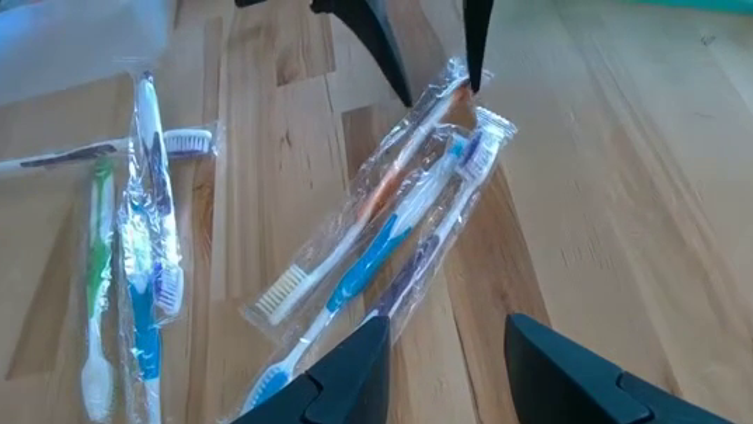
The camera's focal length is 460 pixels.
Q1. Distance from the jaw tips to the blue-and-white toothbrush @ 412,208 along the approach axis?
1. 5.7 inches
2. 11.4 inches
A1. 1. 5.7 inches

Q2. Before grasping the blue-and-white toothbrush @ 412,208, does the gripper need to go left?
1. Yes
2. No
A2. 1. Yes

